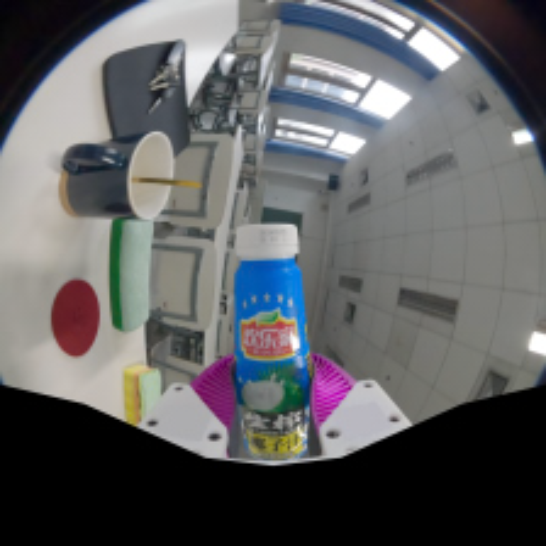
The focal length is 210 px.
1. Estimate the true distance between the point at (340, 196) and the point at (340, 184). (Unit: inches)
16.6 inches
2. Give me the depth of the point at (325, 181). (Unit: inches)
241.5 inches
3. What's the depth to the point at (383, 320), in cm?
298.6 centimeters
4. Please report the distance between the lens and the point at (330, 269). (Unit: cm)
587.7 centimeters
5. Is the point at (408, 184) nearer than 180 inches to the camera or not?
yes
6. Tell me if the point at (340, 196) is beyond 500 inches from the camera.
no
